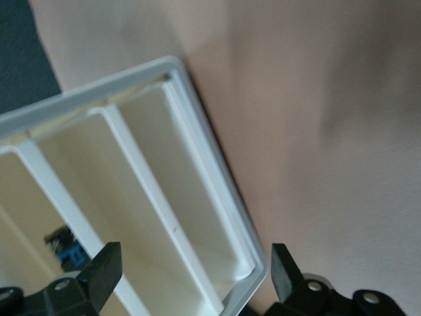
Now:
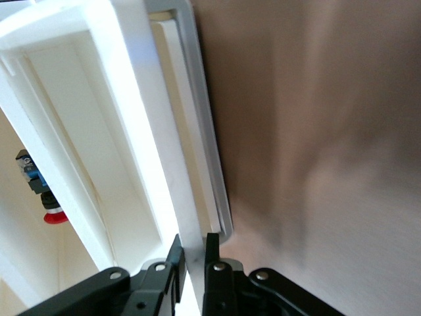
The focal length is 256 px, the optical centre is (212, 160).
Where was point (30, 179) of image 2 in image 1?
[61, 262]
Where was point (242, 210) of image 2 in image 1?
[273, 232]
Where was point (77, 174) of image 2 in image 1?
hidden
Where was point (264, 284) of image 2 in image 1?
on the gripper
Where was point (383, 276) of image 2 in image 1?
out of view
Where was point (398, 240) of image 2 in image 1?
out of view
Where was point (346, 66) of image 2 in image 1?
[338, 62]
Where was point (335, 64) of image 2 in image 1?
[328, 64]
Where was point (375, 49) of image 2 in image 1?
[357, 42]
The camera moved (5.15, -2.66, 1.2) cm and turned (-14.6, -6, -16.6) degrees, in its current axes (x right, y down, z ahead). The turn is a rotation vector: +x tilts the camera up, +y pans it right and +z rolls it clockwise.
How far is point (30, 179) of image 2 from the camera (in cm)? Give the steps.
In image 1: (61, 262)
Lens distortion: small
With the camera's turn undone = (61, 262) rotated by (14.6, 6, 16.6) degrees = (89, 151)
Shift in x = 89 − 30 = 59 px
Pixels from centre = 89 − 212 = -123 px
Depth = (focal length × move right − pixels from centre × move ahead) ÷ shift = (256 × 5.15 − (-123) × 1.2) ÷ 59 = (1318.4 − (-147.6)) ÷ 59 = 1466 ÷ 59 = 24.8 cm
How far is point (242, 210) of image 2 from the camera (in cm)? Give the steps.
In image 1: (273, 232)
Lens distortion: small
With the camera's turn undone = (273, 232) rotated by (14.6, 6, 16.6) degrees = (285, 185)
Shift in x = 285 − 242 = 43 px
Pixels from centre = 285 − 212 = 73 px
Depth = (focal length × move right − pixels from centre × move ahead) ÷ shift = (256 × 5.15 − 73 × 1.2) ÷ 43 = (1318.4 − 87.6) ÷ 43 = 1230.8 ÷ 43 = 28.6 cm
